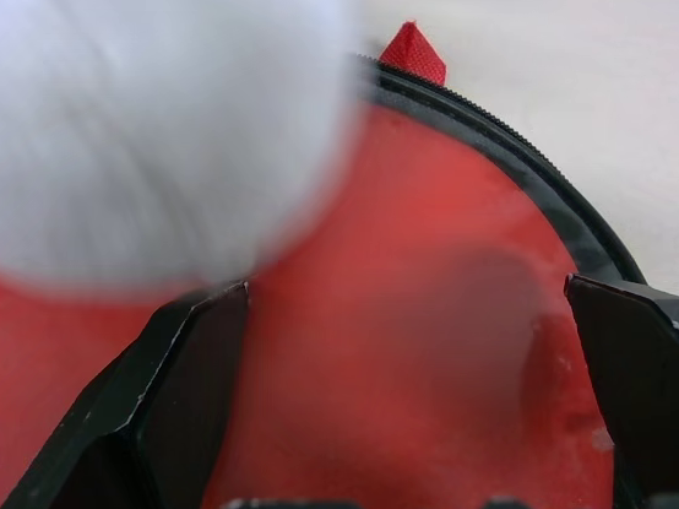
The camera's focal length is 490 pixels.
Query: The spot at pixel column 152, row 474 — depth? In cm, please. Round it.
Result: 6 cm
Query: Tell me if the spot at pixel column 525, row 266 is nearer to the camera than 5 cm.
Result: no
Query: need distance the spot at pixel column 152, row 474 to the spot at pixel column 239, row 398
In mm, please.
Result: 31 mm
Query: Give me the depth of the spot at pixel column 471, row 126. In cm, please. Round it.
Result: 12 cm
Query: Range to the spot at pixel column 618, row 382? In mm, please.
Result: 81 mm
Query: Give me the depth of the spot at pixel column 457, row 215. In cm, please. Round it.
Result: 11 cm
